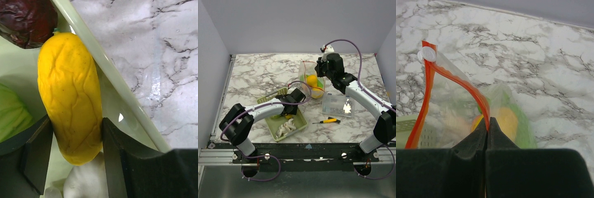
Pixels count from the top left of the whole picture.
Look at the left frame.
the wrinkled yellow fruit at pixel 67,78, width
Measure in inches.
Approximately 1.7 inches
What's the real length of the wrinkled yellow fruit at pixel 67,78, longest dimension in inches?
Approximately 4.2 inches
